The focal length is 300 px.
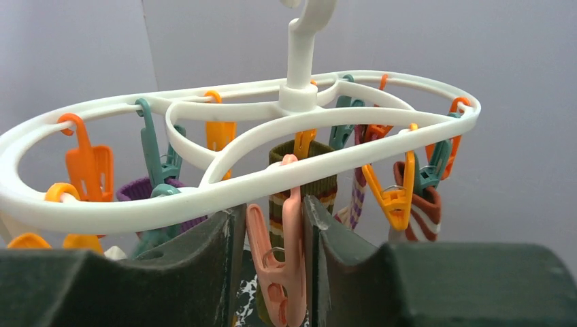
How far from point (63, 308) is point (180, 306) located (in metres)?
0.031

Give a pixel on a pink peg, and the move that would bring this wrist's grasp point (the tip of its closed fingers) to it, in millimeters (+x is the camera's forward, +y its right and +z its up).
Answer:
(278,273), offset (-11, 3, -33)

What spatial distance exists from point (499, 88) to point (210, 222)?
1.528ft

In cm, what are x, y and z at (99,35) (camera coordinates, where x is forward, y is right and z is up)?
(46.5, -30.3, 21.0)

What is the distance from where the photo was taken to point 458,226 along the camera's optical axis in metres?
0.514

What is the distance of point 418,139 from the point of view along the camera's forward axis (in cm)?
16.2

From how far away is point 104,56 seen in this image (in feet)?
1.577

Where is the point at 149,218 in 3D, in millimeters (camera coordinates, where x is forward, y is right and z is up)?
(107, -51, -19)

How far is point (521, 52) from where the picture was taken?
0.388 m

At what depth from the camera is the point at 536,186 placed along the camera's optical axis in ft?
1.458

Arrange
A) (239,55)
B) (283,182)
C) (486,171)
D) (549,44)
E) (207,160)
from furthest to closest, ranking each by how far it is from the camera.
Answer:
(239,55)
(486,171)
(549,44)
(207,160)
(283,182)

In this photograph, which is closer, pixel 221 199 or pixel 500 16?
pixel 221 199

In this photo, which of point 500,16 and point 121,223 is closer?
point 121,223

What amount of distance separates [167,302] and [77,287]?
24 millimetres

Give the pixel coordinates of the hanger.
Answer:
(224, 183)

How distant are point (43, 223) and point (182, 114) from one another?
0.336 feet

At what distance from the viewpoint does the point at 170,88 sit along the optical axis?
60.0cm

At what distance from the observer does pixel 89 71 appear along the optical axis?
0.463 m

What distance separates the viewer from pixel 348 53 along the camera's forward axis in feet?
1.514
